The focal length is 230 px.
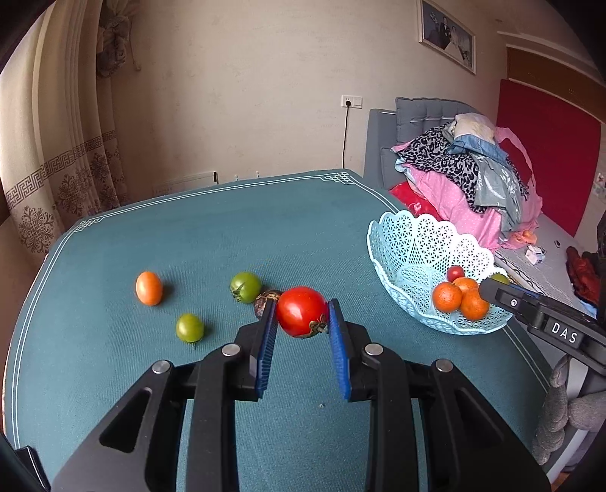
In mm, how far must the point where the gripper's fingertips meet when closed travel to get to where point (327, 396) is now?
111

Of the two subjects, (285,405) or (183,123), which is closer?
(285,405)

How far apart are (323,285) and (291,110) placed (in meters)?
1.373

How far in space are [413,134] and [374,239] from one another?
5.279 feet

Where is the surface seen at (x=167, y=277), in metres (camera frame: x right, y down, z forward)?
(-0.182, 0.040, 0.279)

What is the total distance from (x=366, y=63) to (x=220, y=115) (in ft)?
3.588

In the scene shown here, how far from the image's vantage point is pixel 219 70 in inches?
38.71

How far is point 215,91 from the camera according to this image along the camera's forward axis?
3.460 feet

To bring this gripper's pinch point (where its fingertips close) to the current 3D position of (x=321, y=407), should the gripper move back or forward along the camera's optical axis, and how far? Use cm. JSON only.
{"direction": "forward", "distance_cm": 3.9}

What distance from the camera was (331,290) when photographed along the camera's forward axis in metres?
0.280

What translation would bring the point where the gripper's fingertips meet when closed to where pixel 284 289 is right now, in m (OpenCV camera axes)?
(-0.019, 0.014, 0.148)

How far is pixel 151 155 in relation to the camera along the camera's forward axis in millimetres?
1103

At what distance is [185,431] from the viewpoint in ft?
0.415

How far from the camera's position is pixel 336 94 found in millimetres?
1330

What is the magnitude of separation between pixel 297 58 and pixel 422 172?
1.079 meters

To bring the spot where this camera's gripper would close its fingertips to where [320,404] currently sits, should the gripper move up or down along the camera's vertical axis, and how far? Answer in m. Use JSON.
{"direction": "down", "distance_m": 0.102}

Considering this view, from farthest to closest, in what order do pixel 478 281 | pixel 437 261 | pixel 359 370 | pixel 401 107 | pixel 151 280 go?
1. pixel 401 107
2. pixel 437 261
3. pixel 478 281
4. pixel 151 280
5. pixel 359 370

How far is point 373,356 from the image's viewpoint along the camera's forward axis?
74mm

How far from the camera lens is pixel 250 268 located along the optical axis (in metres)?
0.304

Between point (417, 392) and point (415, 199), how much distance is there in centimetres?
154.2

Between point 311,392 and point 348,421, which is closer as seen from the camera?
point 348,421

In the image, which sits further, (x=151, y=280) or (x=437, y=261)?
(x=437, y=261)

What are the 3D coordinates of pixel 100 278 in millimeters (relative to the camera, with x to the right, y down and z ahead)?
(-308, 46, 259)

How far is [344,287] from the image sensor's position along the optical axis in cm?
28.3

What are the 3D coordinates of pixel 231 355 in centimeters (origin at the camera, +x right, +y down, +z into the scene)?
(-2.5, 3.9, 7.5)

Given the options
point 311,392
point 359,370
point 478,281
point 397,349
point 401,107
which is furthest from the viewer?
point 401,107

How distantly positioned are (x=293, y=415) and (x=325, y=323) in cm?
12.0
